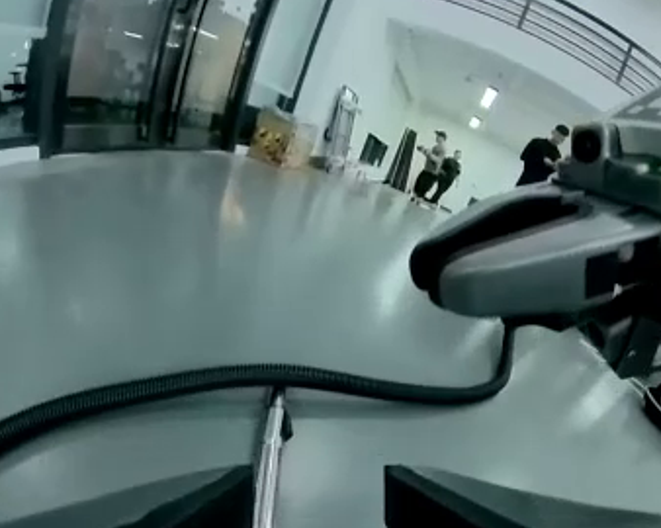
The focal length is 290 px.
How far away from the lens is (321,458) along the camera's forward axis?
377 mm

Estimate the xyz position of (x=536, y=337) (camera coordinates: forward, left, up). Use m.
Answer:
(1.233, -1.004, -0.317)

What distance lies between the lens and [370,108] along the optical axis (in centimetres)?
485.1

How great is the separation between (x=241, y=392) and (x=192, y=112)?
2.375 metres

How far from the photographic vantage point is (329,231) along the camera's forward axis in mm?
1428

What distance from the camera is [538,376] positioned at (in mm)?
884

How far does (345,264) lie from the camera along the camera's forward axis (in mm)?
1120

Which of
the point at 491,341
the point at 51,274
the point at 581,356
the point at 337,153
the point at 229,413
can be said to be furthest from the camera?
the point at 337,153

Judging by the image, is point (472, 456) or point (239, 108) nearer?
point (472, 456)

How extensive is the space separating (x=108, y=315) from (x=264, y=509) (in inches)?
18.06

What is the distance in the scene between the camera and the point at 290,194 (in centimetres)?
190.5

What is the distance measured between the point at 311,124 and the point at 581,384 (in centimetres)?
303.4

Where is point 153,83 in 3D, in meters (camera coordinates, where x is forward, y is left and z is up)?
(1.678, 1.130, 1.241)

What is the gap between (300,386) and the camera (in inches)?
17.57

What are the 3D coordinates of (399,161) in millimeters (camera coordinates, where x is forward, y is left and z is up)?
(8092, -1901, 2870)

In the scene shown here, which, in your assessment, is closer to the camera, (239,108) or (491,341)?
(491,341)

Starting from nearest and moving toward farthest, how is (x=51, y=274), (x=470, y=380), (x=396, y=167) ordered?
(x=51, y=274) < (x=470, y=380) < (x=396, y=167)

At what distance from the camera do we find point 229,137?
2576mm

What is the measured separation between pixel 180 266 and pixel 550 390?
4.055 ft

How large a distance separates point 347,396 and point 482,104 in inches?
267.80

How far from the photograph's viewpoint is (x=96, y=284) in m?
0.542

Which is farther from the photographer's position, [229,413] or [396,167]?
[396,167]

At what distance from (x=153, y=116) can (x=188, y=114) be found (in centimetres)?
33.7
